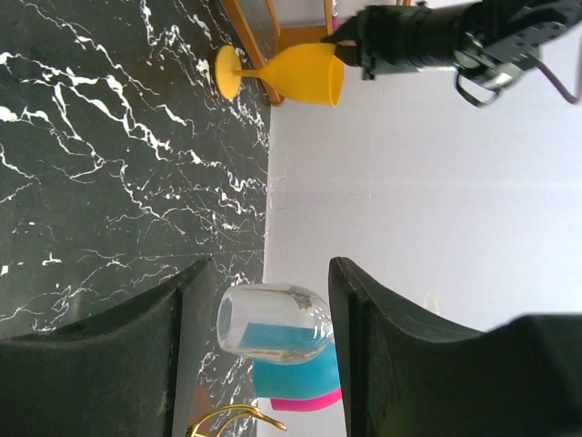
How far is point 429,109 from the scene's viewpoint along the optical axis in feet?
2.597

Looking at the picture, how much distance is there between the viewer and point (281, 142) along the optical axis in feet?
2.755

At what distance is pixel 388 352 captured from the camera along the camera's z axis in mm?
74

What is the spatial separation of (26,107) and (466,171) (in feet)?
2.537

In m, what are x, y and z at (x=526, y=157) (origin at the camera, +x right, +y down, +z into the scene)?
(0.499, -0.135, 0.750)

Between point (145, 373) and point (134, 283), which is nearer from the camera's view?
point (145, 373)

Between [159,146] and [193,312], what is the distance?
1.022 feet

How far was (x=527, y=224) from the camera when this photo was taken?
0.744 meters

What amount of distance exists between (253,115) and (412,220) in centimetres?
40.8

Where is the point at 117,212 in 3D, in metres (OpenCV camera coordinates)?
(-0.157, -0.008, 0.322)

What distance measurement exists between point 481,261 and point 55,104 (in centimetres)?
78.2

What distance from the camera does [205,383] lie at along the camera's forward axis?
522mm

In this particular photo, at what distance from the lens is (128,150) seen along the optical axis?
33.5cm

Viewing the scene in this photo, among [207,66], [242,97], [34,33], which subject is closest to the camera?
[34,33]

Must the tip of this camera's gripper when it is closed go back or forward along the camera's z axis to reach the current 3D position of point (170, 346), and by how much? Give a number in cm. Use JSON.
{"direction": "back", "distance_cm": 5.6}

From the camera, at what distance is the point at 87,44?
28.1 cm

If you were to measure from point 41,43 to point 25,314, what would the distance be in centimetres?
18.4

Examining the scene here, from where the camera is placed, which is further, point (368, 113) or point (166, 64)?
point (368, 113)

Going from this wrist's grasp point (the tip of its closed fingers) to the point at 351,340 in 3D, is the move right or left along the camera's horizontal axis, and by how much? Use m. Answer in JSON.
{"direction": "right", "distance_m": 0.027}

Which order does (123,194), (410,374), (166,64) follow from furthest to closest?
1. (166,64)
2. (123,194)
3. (410,374)

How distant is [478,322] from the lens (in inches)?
29.58

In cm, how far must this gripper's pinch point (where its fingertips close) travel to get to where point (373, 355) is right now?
7.1

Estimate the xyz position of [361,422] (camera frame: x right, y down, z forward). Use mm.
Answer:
(19, 56, 99)

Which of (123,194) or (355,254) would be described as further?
(355,254)

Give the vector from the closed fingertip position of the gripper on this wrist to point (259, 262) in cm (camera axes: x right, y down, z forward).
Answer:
(-6.1, 7.1, 62.5)

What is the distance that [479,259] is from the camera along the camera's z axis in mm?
759

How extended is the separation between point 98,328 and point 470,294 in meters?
0.814
